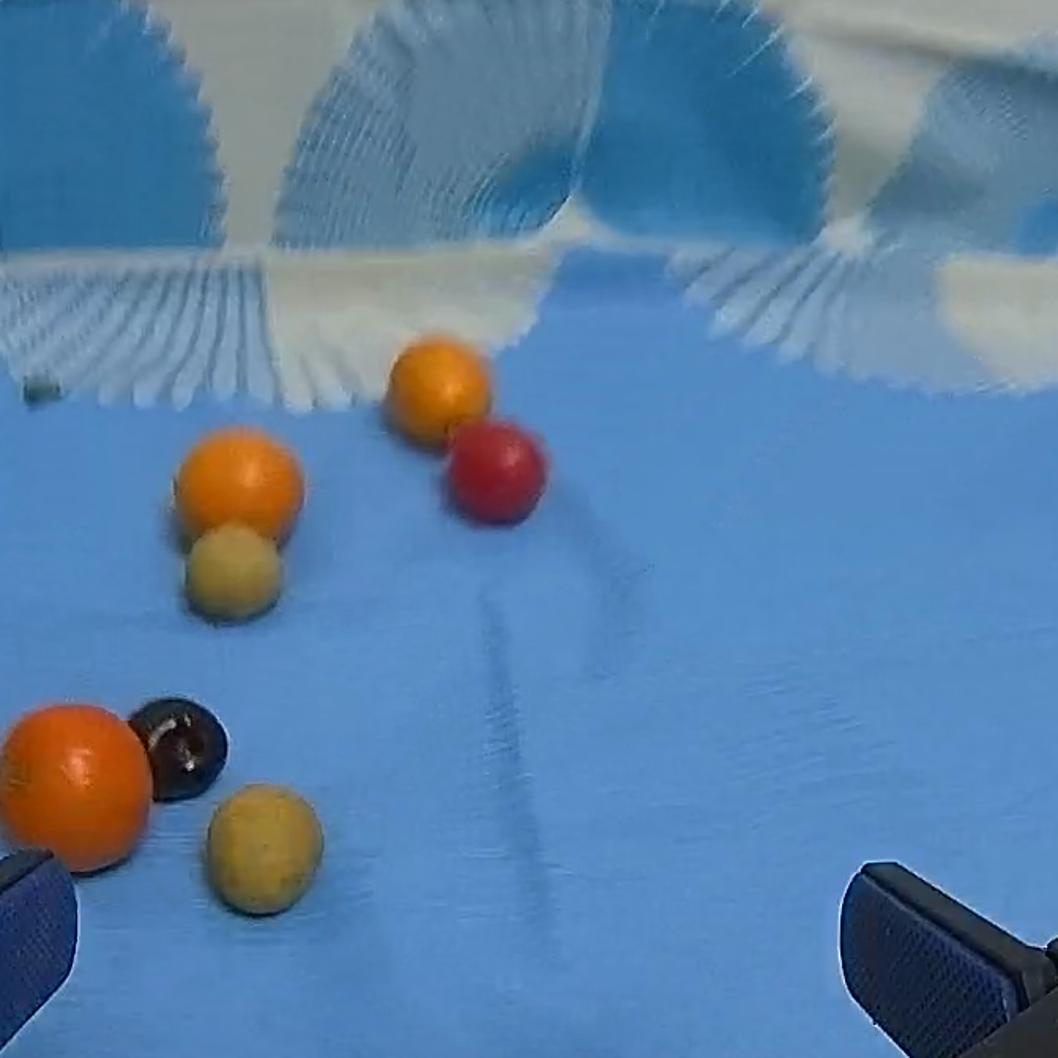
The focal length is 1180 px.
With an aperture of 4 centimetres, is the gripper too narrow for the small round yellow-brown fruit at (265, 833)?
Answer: no
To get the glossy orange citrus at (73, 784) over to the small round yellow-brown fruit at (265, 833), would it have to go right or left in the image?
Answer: right
